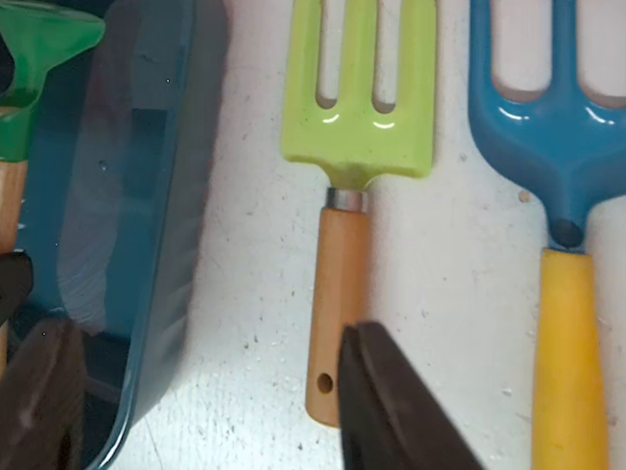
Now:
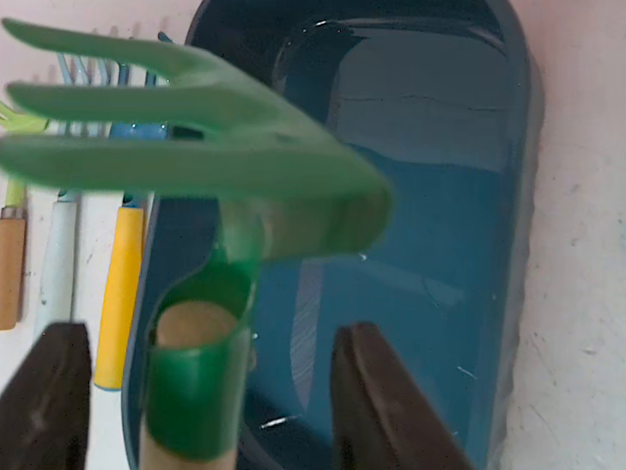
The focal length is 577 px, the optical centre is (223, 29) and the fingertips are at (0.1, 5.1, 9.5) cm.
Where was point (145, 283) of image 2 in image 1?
out of view
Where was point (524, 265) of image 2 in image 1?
[211, 154]
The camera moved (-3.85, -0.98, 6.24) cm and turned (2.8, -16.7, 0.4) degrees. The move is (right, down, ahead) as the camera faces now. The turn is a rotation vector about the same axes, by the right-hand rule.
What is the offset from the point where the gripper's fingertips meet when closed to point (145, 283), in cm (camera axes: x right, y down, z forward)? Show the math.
Match in image 1: out of view, so can't triangulate
Depth by eye: about 30.0 cm
Right of the camera: about -4.0 cm
Down from the camera: about 12.4 cm
From the fingertips = (right, down, depth) - fingertips = (-4.0, 12.4, 30.0) - (0.1, 5.1, 9.5) = (-4.1, 7.3, 20.5) cm
Would the fingertips close on that exact spot? no
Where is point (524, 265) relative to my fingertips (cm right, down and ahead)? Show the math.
Match in image 1: (211, 154)
Lens distortion: small
With the camera's turn undone = (211, 154) rotated by (-2.8, 16.7, -0.4) degrees = (385, 189)
Shift in x = 385 - 524 = -139 px
Pixels from centre = 385 - 223 = 162 px
Depth = (focal length * move right - pixels from centre * move ahead) / shift = (577 * (-3.85) - 162 * 6.24) / (-139) = (-2221.45 - 1010.88) / (-139) = -3232.33 / (-139) = 23.3 cm
Right of the camera: about 12.2 cm
Down from the camera: about 8.9 cm
From the fingertips = (right, down, depth) - fingertips = (12.2, 8.9, 23.3) - (0.1, 5.1, 9.5) = (12.1, 3.8, 13.8) cm
Would the fingertips close on that exact spot? no
